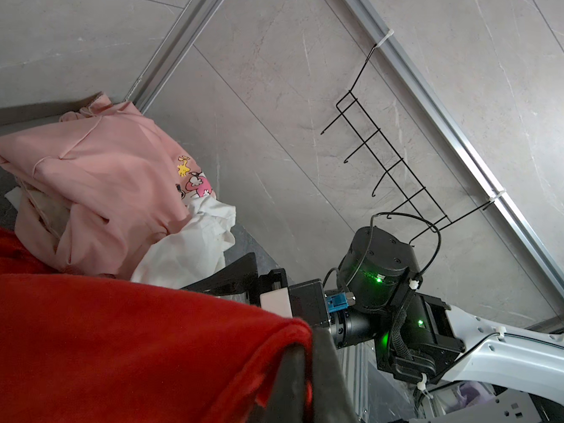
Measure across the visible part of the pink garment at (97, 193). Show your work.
Real size: about 27.0 cm
Edges: (15, 227), (189, 155)
Apparent size = sqrt((189 - 15)^2 + (227 - 155)^2) = 188 px
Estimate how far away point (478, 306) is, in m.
0.705
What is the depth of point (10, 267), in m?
0.293
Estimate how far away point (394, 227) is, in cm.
66.8
